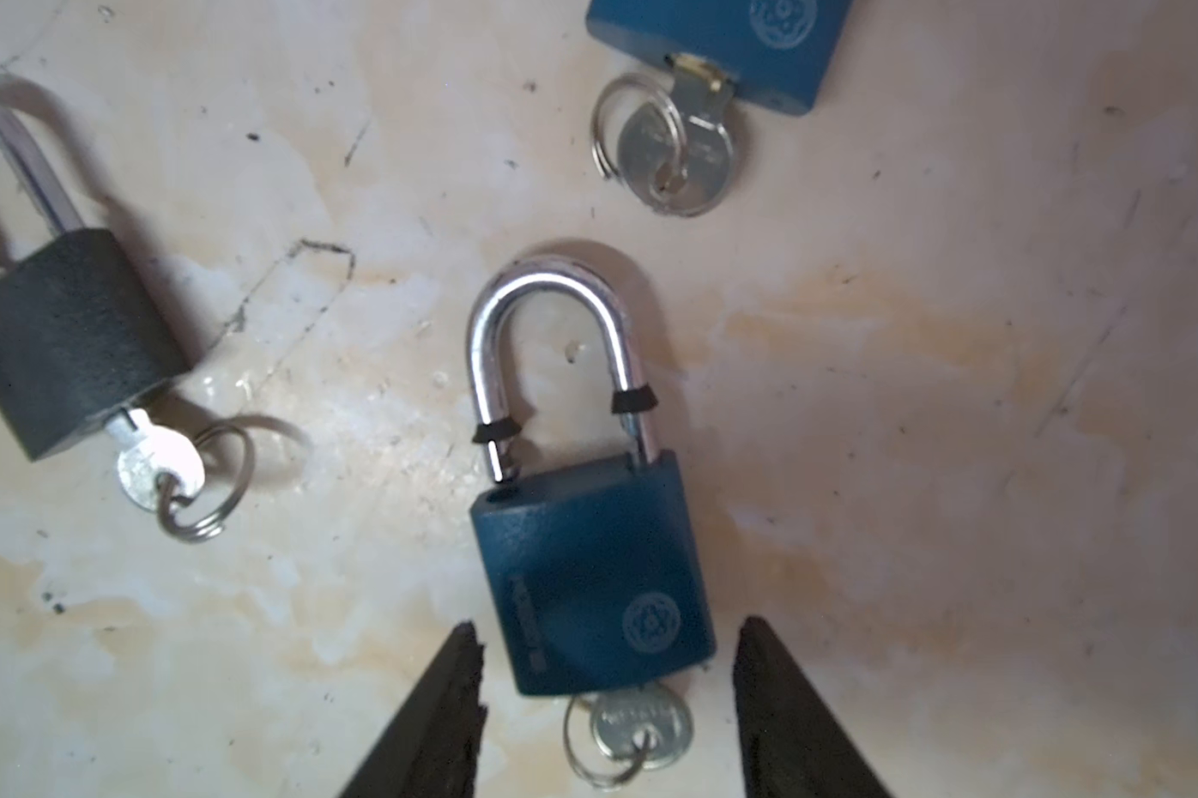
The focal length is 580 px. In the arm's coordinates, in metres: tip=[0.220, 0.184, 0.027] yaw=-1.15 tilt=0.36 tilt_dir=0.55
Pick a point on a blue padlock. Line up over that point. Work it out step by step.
Blue padlock: pixel (593, 589)
Where the gripper would land: (597, 652)
Gap right in the image ≈ -0.001 m
Gap up in the image ≈ 0.010 m
Image right, in the arm's axes = (cos(yaw), sin(yaw)) = (cos(-1.15), sin(-1.15)) = (0.408, -0.913)
Image up, in the arm's axes = (-sin(yaw), cos(yaw)) = (0.913, 0.408)
Move = gap right × image right + gap up × image up = -0.001 × (0.408, -0.913) + 0.010 × (0.913, 0.408) = (0.009, 0.005) m
Goal = tip + move = (0.220, 0.184) + (0.009, 0.005) = (0.229, 0.189) m
Distance to move = √(0.009² + 0.005²) = 0.010 m
Lined up before moving (within 0.02 m)? 0.010 < 0.02, so yes
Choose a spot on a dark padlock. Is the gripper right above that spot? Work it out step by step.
Dark padlock: pixel (63, 358)
Where the gripper would land: (597, 652)
Gap right in the image ≈ -0.091 m
Gap up in the image ≈ 0.045 m
Image right, in the arm's axes = (cos(yaw), sin(yaw)) = (cos(-1.15), sin(-1.15)) = (0.408, -0.913)
Image up, in the arm's axes = (-sin(yaw), cos(yaw)) = (0.913, 0.408)
Move = gap right × image right + gap up × image up = -0.091 × (0.408, -0.913) + 0.045 × (0.913, 0.408) = (0.004, 0.101) m
Goal = tip + move = (0.220, 0.184) + (0.004, 0.101) = (0.224, 0.285) m
Distance to move = √(0.004² + 0.101²) = 0.101 m
Lined up (within 0.02 m)? 0.101 ≥ 0.02, so no
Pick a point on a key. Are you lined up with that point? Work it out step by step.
Key: pixel (640, 722)
Where the gripper would land: (597, 652)
Gap right in the image ≈ 0.007 m
Gap up in the image ≈ -0.023 m
Image right, in the arm's axes = (cos(yaw), sin(yaw)) = (cos(-1.15), sin(-1.15)) = (0.408, -0.913)
Image up, in the arm's axes = (-sin(yaw), cos(yaw)) = (0.913, 0.408)
Move = gap right × image right + gap up × image up = 0.007 × (0.408, -0.913) + (-0.023) × (0.913, 0.408) = (-0.018, -0.016) m
Goal = tip + move = (0.220, 0.184) + (-0.018, -0.016) = (0.202, 0.168) m
Distance to move = √((-0.018)² + (-0.016)²) = 0.024 m
Lined up (within 0.02 m)? 0.024 ≥ 0.02, so no
